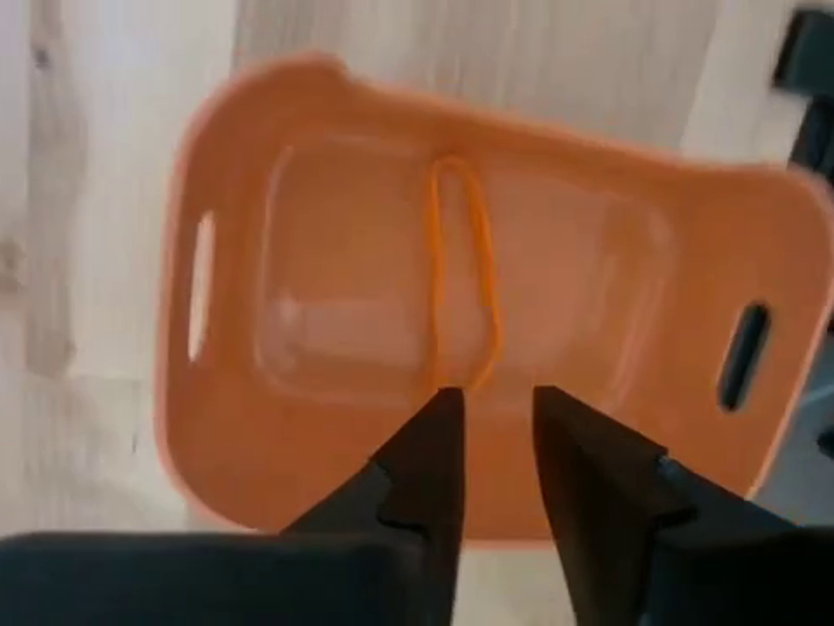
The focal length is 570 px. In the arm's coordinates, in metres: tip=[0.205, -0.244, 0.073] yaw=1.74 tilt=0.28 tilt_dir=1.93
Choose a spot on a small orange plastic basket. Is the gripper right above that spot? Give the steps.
Small orange plastic basket: pixel (459, 246)
Where the gripper would land: (411, 313)
Gap right in the picture ≈ 0.016 m
Gap up in the picture ≈ 0.021 m
Picture right, in the arm's axes = (cos(yaw), sin(yaw)) = (cos(1.74), sin(1.74)) = (-0.168, 0.986)
Picture up, in the arm's axes = (-sin(yaw), cos(yaw)) = (-0.986, -0.168)
Move = gap right × picture right + gap up × picture up = 0.016 × (-0.168, 0.986) + 0.021 × (-0.986, -0.168) = (-0.023, 0.012) m
Target = tip + move = (0.205, -0.244) + (-0.023, 0.012) = (0.182, -0.232) m
Length of the move = √((-0.023)² + 0.012²) = 0.026 m
Lined up (within 0.02 m)? 0.026 ≥ 0.02, so no
